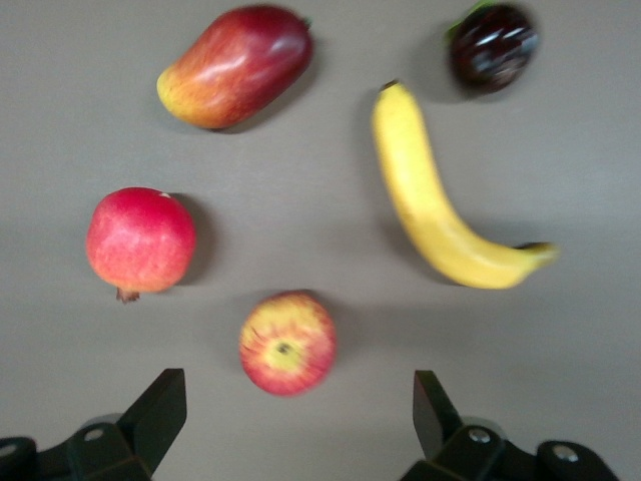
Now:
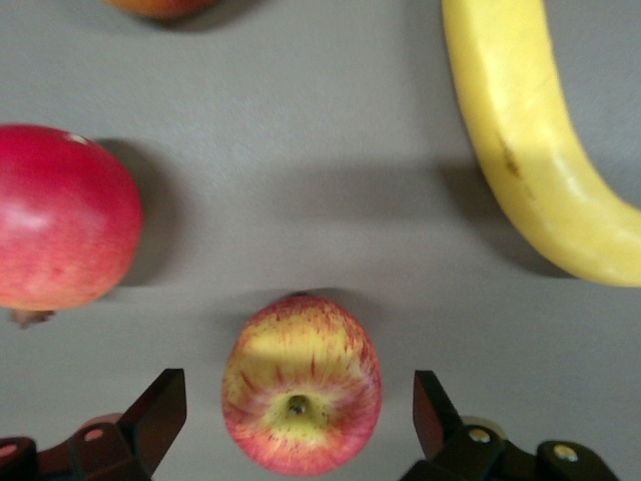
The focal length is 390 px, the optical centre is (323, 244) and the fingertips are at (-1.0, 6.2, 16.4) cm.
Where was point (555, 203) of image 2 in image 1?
[435, 237]
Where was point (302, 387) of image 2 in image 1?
[287, 336]
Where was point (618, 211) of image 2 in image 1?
[472, 242]
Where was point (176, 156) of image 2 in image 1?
[216, 204]
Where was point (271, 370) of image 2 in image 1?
[270, 326]
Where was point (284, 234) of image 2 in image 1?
[281, 255]
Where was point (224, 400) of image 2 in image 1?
[241, 345]
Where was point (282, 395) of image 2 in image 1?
[275, 341]
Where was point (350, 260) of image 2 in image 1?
[322, 271]
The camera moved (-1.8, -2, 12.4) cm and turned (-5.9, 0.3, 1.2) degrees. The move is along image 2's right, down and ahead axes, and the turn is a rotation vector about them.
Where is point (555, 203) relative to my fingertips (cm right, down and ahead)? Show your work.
In image 1: (435, 237)
Lens distortion: small
With the camera's turn undone = (435, 237) rotated by (5.9, -0.3, -1.2) degrees = (433, 194)
Disparity in x = 433 - 555 = -122 px
Pixels from centre = 433 - 323 = 110 px
Depth = (focal length × move right - pixels from centre × move ahead) / disparity = (390 × (-1.8) - 110 × 12.4) / (-122) = (-702 - 1364) / (-122) = -2066 / (-122) = 16.9 cm
Right of the camera = (x - centre x) × depth / focal length = (555 - 323) × 16.9 / 390 = 10.1 cm
Down from the camera = (y - centre y) × depth / focal length = (203 - 244) × 16.9 / 390 = -1.8 cm
From the fingertips = (right, down, depth) - fingertips = (10.1, -1.8, 16.9) - (-1.0, 6.2, 16.4) = (11.1, -8.0, 0.5) cm
Between the fingers? no
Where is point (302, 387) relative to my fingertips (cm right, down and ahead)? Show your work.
In image 1: (287, 336)
Lens distortion: small
With the camera's turn undone = (287, 336) rotated by (5.9, -0.3, -1.2) degrees = (287, 295)
Disparity in y = 295 - 387 = -92 px
Pixels from centre = 295 - 244 = 51 px
Depth = (focal length × move down - pixels from centre × move ahead) / disparity = (390 × (-2) - 51 × 12.4) / (-92) = (-780 - 632.4) / (-92) = -1412.4 / (-92) = 15.4 cm
Right of the camera = (x - centre x) × depth / focal length = (302 - 323) × 15.4 / 390 = -0.8 cm
Down from the camera = (y - centre y) × depth / focal length = (387 - 244) × 15.4 / 390 = 5.6 cm
From the fingertips = (right, down, depth) - fingertips = (-0.8, 5.6, 15.4) - (-1.0, 6.2, 16.4) = (0.2, -0.6, -1.0) cm
Between the fingers? yes
